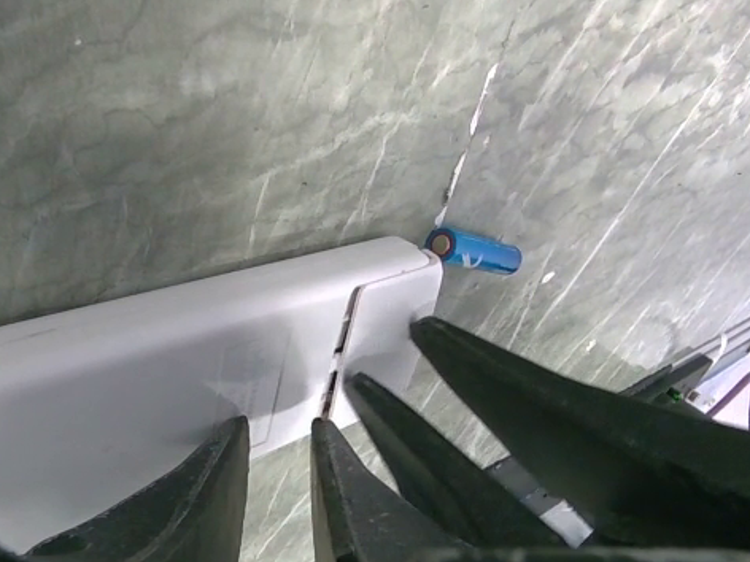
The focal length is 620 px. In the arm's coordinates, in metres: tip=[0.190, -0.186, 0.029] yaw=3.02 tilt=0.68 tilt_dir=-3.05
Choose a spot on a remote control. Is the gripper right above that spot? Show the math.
Remote control: at (113, 400)
Spot straight below the gripper: (262, 414)
Gap right in the picture: about -0.035 m
Gap up in the picture: about 0.028 m
Picture right, in the arm's axes = (cos(yaw), sin(yaw)) = (cos(3.02), sin(3.02)) = (-0.993, 0.121)
Picture up, in the arm's axes = (-sin(yaw), cos(yaw)) = (-0.121, -0.993)
Move = gap right * picture right + gap up * picture up = -0.035 * (-0.993, 0.121) + 0.028 * (-0.121, -0.993) = (0.031, -0.032) m
Target = tip + move = (0.190, -0.186) + (0.031, -0.032) = (0.221, -0.218) m
Distance to move = sqrt(0.031^2 + (-0.032)^2) = 0.045 m
Lined up (within 0.02 m)? 0.045 >= 0.02, so no
